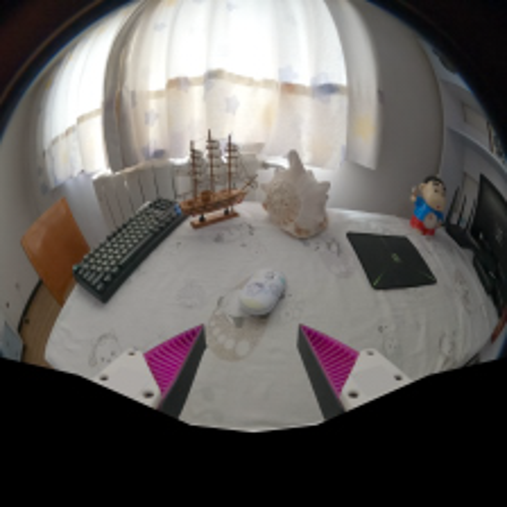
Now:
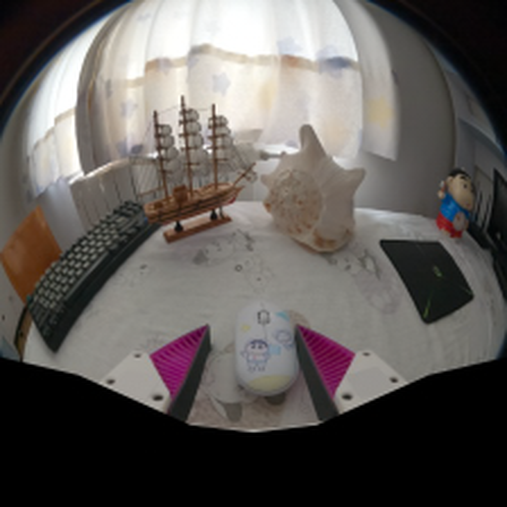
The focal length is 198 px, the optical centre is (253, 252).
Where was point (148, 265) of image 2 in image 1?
[182, 243]
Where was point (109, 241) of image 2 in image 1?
[151, 226]
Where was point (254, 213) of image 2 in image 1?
[255, 211]
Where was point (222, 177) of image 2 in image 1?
[234, 185]
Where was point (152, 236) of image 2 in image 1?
[182, 224]
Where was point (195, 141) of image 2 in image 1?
[217, 162]
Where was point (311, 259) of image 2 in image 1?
[292, 242]
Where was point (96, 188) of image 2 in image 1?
[120, 185]
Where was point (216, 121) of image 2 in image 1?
[231, 147]
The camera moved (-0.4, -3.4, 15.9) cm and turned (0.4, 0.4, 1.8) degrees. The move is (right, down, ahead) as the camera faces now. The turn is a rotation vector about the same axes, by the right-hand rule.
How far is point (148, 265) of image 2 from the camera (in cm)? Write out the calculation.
Same point in image 1: (182, 243)
Lens distortion: too large to triangulate
Depth ≈ 28.3 cm
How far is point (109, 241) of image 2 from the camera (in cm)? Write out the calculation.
Same point in image 1: (151, 226)
Lens distortion: too large to triangulate
Depth ≈ 27.7 cm
